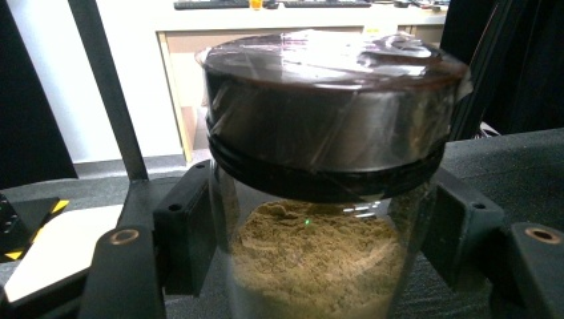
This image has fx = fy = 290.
The spot at pixel <201, 27> lies at roughly 122.4 centimeters from the camera.
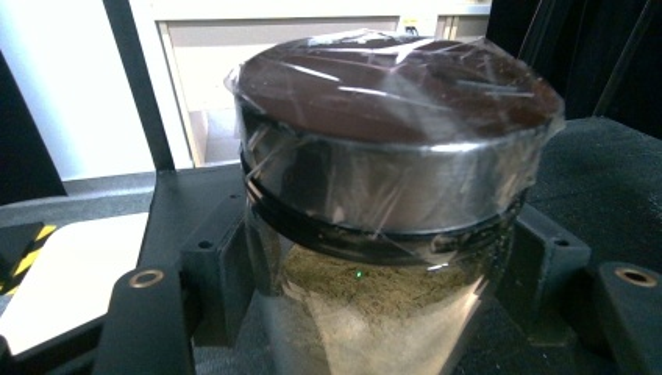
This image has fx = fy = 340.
The spot at pixel <147, 22> lies at roughly 118.7 centimeters from the camera.
